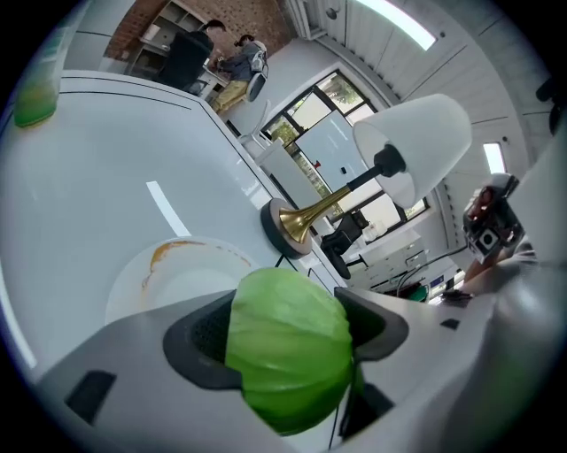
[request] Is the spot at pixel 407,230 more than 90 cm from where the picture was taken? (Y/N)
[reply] Y
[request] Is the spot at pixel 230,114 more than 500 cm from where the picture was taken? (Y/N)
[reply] N
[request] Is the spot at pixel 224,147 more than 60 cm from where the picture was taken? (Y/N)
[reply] N
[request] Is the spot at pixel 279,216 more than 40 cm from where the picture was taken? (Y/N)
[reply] N
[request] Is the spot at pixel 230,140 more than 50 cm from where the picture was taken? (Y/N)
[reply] N
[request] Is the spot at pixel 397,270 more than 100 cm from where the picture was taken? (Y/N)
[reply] Y
